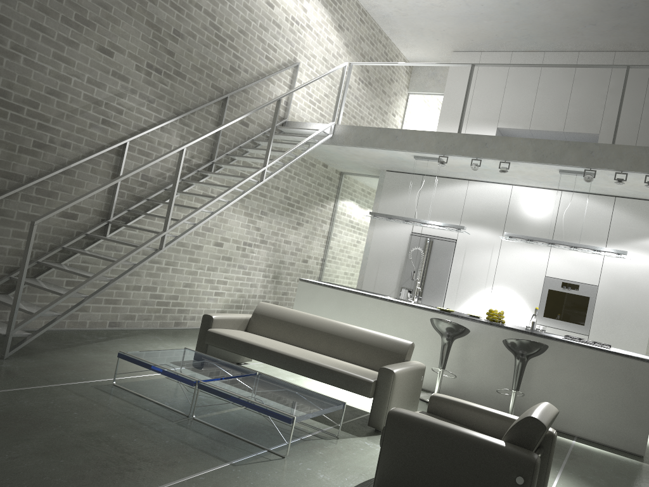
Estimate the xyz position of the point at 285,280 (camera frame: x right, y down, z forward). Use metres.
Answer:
(-0.67, 0.63, 9.59)

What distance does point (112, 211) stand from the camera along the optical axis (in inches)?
243

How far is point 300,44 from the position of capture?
29.0 ft

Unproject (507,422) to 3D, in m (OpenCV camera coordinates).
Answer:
(1.19, 1.16, 3.66)

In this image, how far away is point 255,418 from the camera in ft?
14.2

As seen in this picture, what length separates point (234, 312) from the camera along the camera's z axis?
8510 mm

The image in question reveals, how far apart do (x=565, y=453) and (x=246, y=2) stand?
6595 mm

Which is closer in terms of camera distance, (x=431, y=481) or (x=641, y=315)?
(x=431, y=481)

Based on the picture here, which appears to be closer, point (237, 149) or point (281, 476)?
point (281, 476)

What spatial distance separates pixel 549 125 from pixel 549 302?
155 inches

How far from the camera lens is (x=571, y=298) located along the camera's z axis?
311 inches

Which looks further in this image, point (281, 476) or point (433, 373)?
point (433, 373)

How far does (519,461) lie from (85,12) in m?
5.51

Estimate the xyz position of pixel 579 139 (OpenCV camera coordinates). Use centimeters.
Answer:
(477, -195, 1051)

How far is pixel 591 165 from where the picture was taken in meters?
6.61

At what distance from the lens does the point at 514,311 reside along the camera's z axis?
8.24m

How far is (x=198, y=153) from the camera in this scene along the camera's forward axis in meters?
7.27

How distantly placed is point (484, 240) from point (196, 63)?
15.9 feet

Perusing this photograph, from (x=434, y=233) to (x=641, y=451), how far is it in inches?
167

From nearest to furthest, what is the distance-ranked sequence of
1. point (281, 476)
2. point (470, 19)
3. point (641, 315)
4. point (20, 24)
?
1. point (281, 476)
2. point (20, 24)
3. point (641, 315)
4. point (470, 19)

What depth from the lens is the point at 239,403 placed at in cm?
380

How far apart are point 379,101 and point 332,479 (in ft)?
30.4

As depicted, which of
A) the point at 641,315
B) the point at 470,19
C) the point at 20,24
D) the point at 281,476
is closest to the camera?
the point at 281,476
